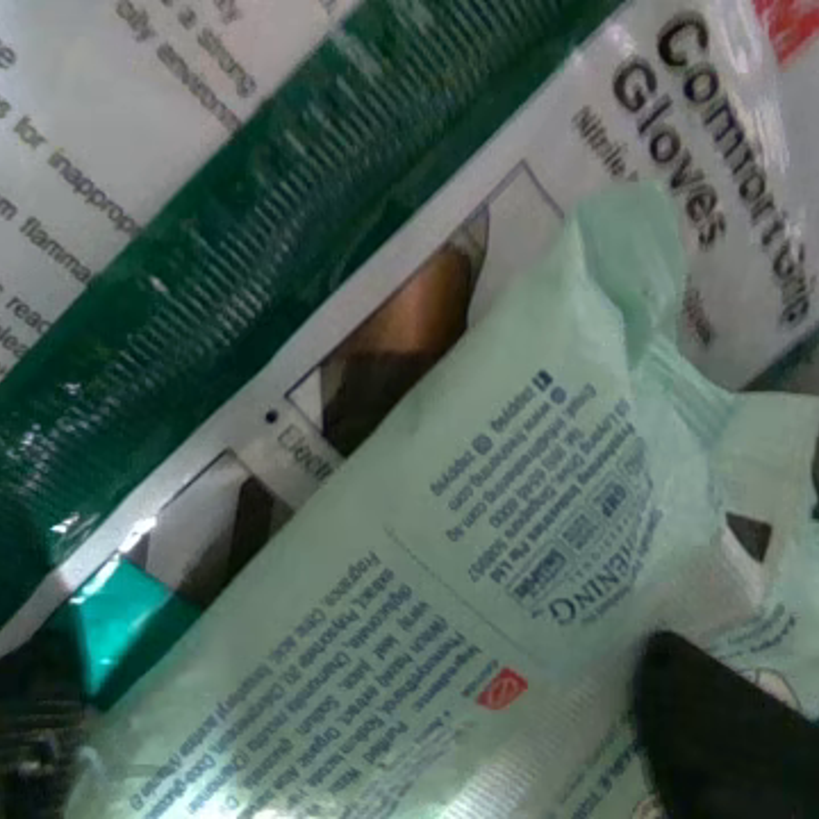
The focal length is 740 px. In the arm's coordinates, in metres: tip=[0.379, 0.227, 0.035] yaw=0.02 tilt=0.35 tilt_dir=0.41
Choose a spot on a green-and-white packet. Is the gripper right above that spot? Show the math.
Green-and-white packet: at (515, 538)
Going straight down, the gripper lands at: (343, 671)
Offset right in the image ≈ 0.016 m
Offset up in the image ≈ 0.023 m
Image right, in the arm's axes = (cos(yaw), sin(yaw)) = (cos(0.02), sin(0.02)) = (1.000, 0.020)
Image up, in the arm's axes = (-sin(yaw), cos(yaw)) = (-0.020, 1.000)
Move = offset right × image right + offset up × image up = 0.016 × (1.000, 0.020) + 0.023 × (-0.020, 1.000) = (0.016, 0.023) m
Target = tip + move = (0.379, 0.227) + (0.016, 0.023) = (0.395, 0.250) m
Distance to move = √(0.016² + 0.023²) = 0.028 m
Lined up (within 0.02 m)? 0.028 ≥ 0.02, so no
